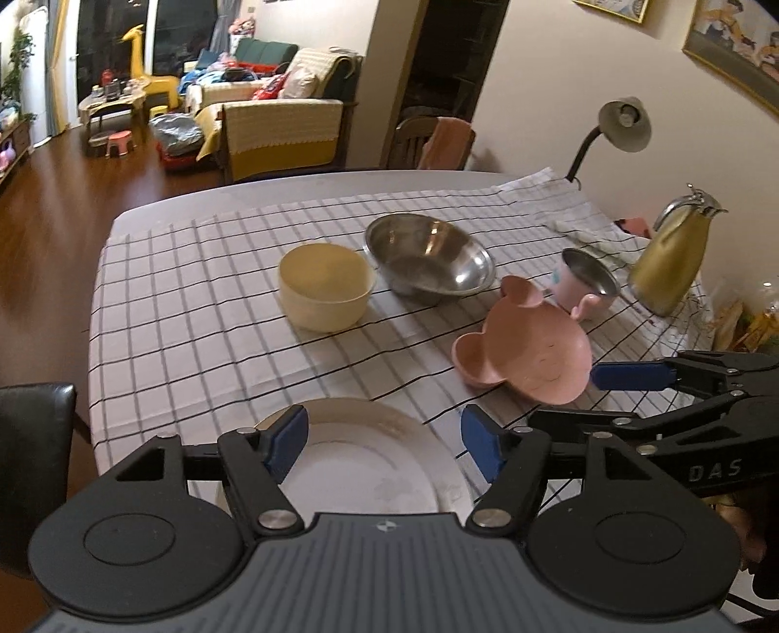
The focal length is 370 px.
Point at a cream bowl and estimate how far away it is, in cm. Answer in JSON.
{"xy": [323, 284], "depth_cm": 46.1}
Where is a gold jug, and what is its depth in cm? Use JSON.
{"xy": [669, 257], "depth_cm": 58.1}
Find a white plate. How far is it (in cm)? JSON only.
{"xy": [369, 462], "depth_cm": 30.6}
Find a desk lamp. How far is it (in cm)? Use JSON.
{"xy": [618, 127], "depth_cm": 66.6}
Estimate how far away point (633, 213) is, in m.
0.942
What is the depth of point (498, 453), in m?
0.099
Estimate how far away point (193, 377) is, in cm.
33.8
